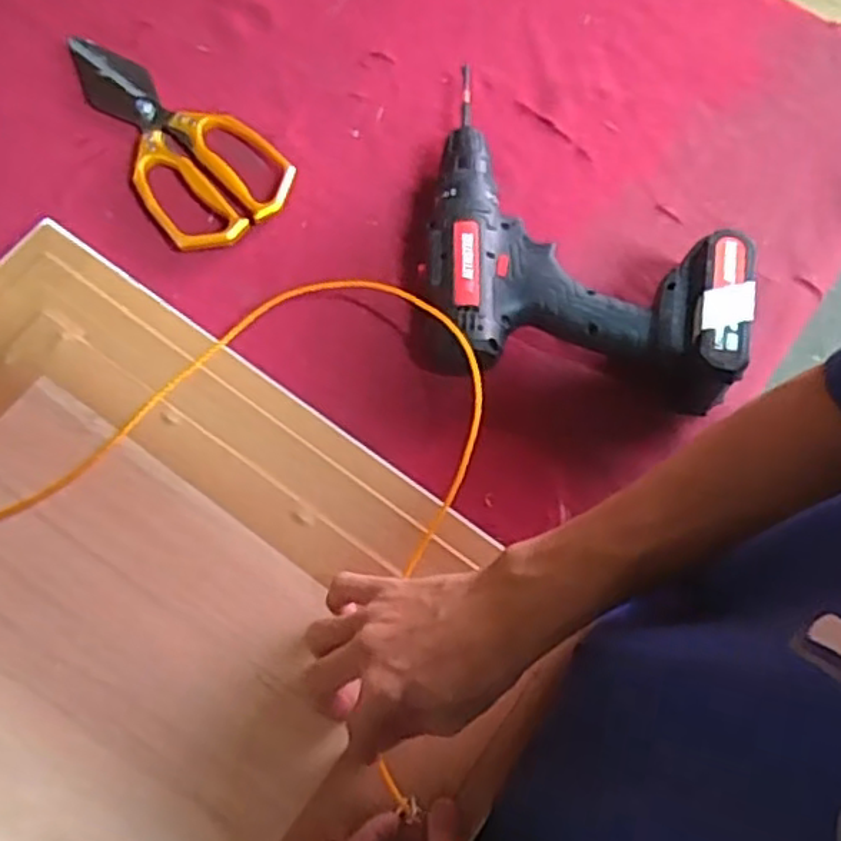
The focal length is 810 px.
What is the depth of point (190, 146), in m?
0.598
